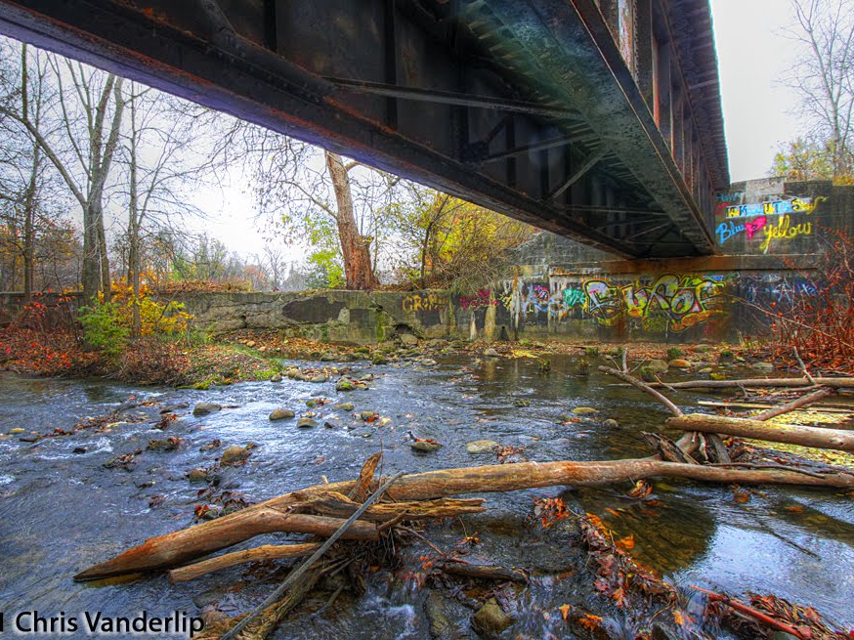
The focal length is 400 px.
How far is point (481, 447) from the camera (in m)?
4.01
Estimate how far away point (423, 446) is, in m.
4.04
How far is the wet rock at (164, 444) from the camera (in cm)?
426.6
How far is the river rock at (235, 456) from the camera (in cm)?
391.4
